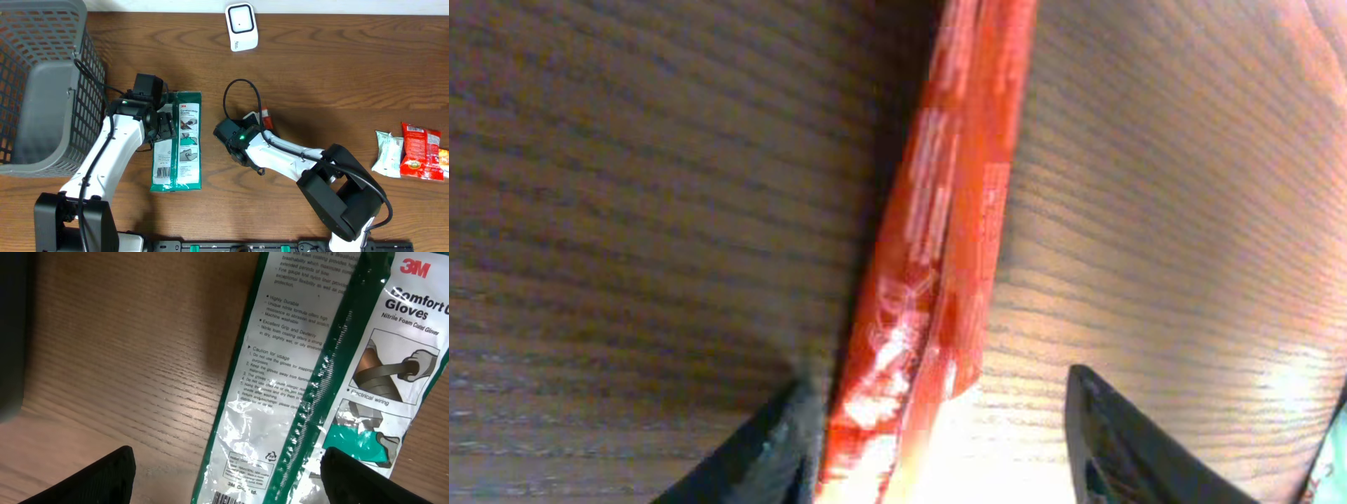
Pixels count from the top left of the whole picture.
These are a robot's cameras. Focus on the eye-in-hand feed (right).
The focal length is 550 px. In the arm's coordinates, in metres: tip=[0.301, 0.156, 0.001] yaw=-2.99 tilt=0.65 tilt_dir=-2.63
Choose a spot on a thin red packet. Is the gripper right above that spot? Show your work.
Thin red packet: at (938, 222)
Where the gripper would land: (917, 414)
Gap right in the picture ≈ 0.003 m
Gap up in the picture ≈ 0.034 m
Picture right, in the arm's axes = (cos(yaw), sin(yaw)) = (cos(-2.99), sin(-2.99)) = (-0.989, -0.151)
Picture up, in the arm's axes = (-sin(yaw), cos(yaw)) = (0.151, -0.989)
Move = gap right · picture right + gap up · picture up = 0.003 · (-0.989, -0.151) + 0.034 · (0.151, -0.989) = (0.002, -0.034) m
New position = tip + move = (0.301, 0.156) + (0.002, -0.034) = (0.303, 0.122) m
Length of the move = √(0.002² + (-0.034)²) = 0.034 m
Lined up (within 0.02 m)? 0.034 ≥ 0.02, so no
